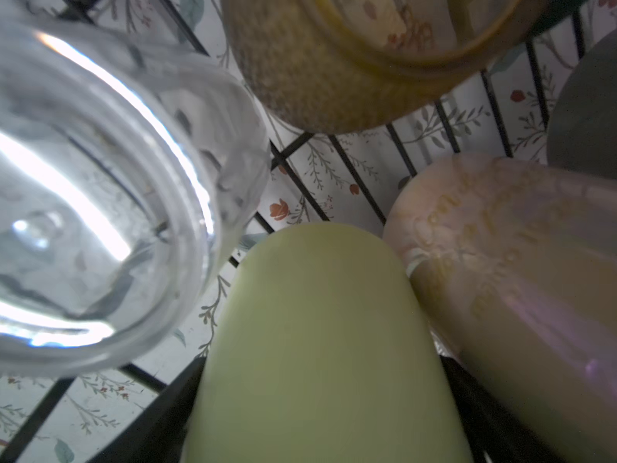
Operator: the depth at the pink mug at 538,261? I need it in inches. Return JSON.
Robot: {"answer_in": 2.6}
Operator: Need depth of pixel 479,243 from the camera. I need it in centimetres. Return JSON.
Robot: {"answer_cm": 8.3}
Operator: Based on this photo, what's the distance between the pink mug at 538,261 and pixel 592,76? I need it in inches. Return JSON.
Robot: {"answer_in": 4.7}
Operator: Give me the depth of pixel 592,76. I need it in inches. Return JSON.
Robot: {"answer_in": 4.6}
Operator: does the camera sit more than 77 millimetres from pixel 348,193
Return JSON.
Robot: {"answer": true}
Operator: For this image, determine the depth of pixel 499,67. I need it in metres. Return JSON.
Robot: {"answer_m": 0.142}
